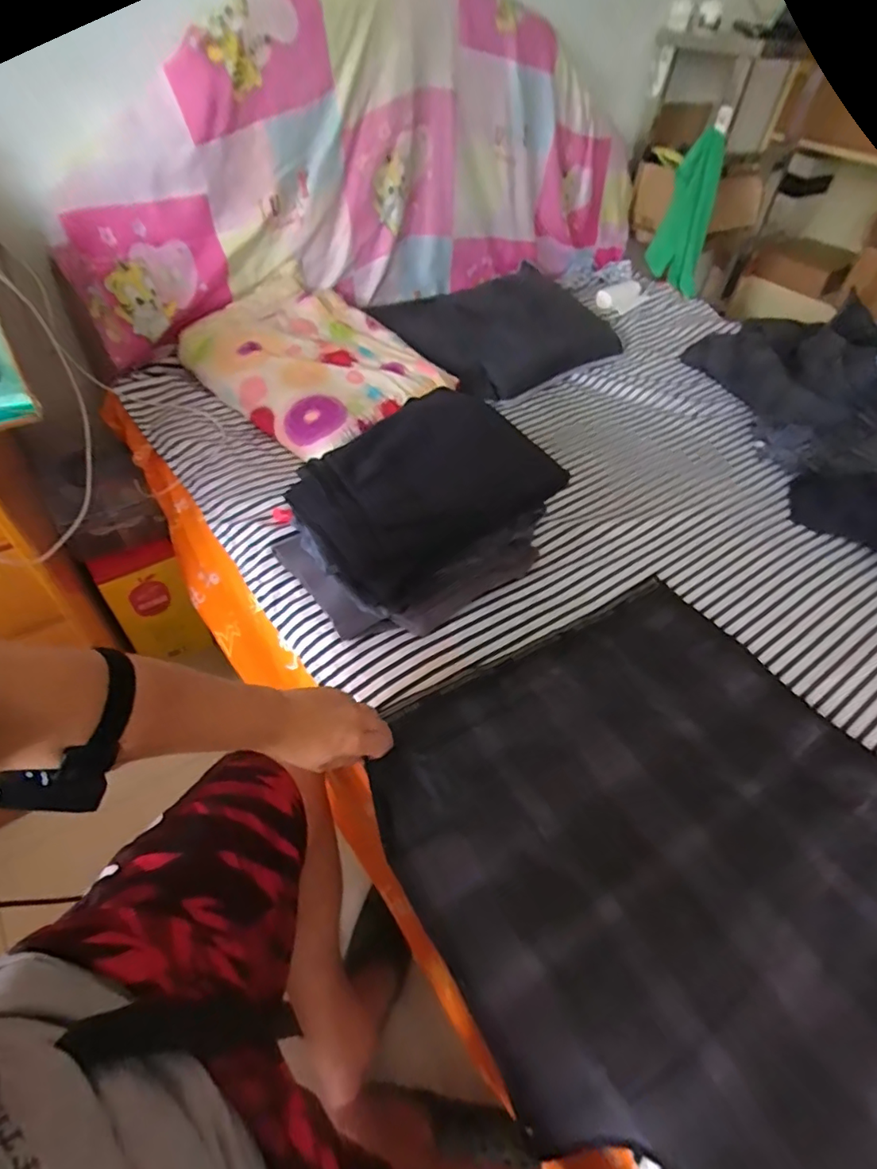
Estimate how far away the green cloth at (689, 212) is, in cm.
150.8
